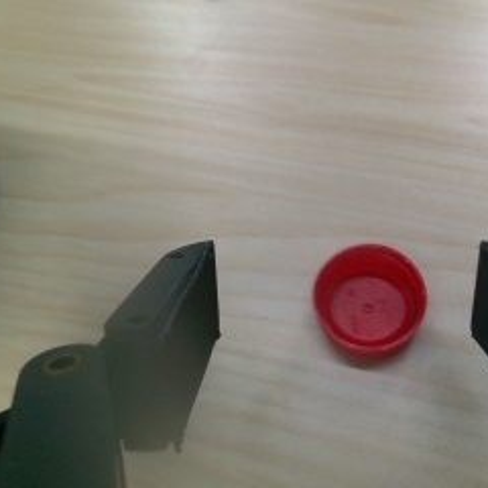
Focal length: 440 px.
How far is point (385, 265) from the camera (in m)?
0.14
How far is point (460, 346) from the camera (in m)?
0.13
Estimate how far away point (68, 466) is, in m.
0.05
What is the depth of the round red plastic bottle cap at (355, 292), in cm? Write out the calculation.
Physical size ≈ 3.3 cm
Edge pixels: (320, 275), (420, 325)
Size in pixels = sqrt((420 - 320)^2 + (325 - 275)^2) = 112 px
Depth = focal length * physical size / size in pixels = 440 * 3.3 / 112 = 13.0 cm
